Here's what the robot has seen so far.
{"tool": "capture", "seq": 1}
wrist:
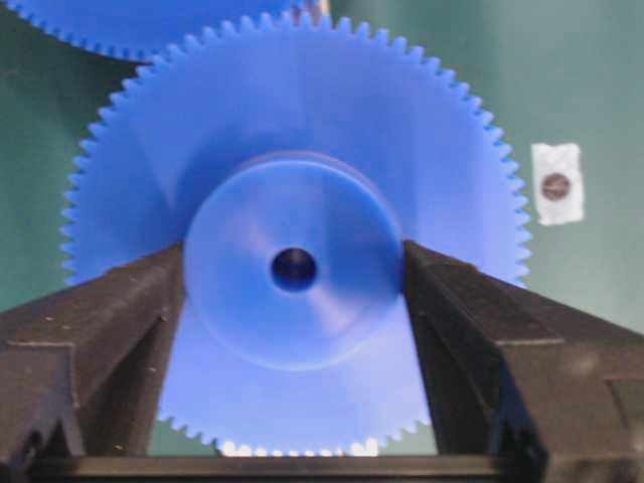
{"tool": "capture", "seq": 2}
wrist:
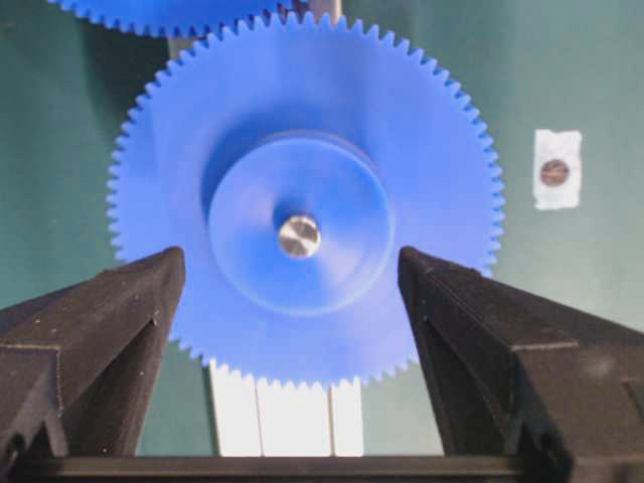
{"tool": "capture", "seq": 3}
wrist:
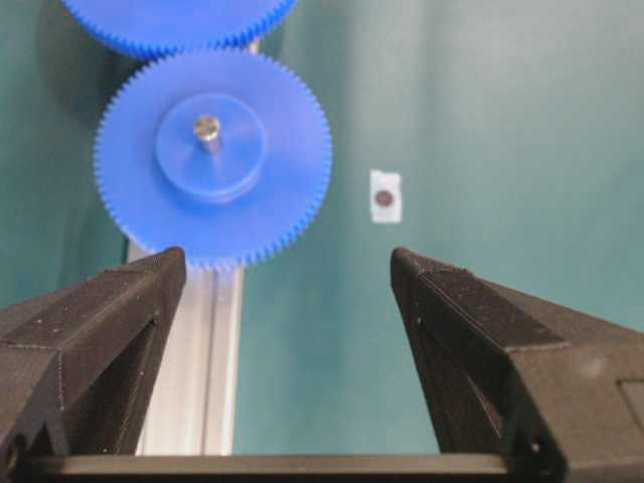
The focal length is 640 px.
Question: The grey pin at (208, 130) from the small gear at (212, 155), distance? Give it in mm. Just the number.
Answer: 20

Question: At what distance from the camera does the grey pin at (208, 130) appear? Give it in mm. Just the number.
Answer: 320

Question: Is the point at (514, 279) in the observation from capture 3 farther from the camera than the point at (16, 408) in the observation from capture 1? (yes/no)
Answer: yes

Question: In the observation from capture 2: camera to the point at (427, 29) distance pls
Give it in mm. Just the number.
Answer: 250

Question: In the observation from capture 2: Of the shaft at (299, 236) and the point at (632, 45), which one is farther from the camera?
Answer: point at (632, 45)

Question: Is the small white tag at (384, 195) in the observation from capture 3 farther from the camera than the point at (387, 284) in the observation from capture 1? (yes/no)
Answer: yes

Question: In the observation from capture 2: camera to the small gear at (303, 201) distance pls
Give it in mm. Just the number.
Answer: 199

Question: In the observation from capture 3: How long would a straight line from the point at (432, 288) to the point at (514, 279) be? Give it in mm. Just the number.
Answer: 284

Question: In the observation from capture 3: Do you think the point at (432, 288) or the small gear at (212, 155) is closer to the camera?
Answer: point at (432, 288)

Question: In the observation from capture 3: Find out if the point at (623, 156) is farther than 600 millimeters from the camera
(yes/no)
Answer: no

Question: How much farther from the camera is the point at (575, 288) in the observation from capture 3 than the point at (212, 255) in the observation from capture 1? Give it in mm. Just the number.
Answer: 240

